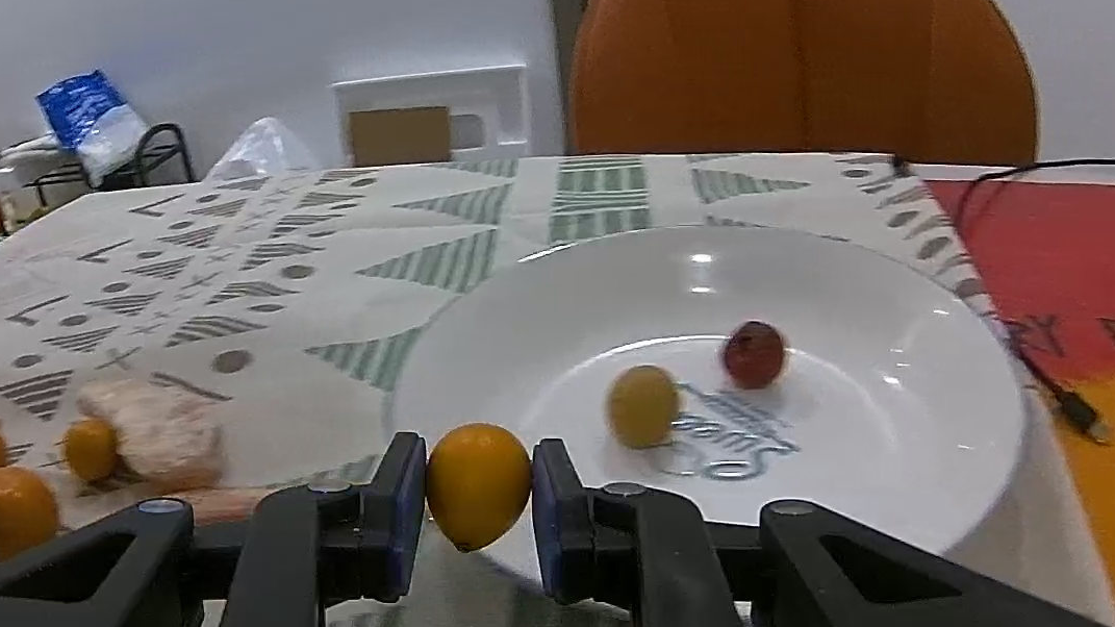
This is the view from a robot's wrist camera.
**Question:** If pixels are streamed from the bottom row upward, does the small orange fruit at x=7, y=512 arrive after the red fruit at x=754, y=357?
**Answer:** no

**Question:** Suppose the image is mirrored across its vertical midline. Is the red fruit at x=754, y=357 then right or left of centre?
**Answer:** left

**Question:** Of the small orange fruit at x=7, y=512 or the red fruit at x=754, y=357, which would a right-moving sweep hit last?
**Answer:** the red fruit

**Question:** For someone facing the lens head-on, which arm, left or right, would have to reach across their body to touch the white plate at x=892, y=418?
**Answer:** right

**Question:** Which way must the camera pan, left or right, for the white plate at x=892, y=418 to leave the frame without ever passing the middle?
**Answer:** left

